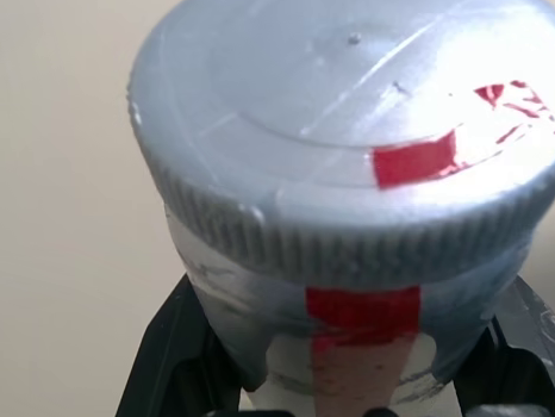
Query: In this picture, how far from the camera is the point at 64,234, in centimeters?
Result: about 32.4 cm
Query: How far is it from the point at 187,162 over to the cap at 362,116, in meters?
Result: about 0.021 m
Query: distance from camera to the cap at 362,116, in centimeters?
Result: about 5.5 cm
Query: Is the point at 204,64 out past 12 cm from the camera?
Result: nope
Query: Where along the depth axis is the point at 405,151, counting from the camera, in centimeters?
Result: about 5.2 cm
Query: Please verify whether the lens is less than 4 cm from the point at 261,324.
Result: nope
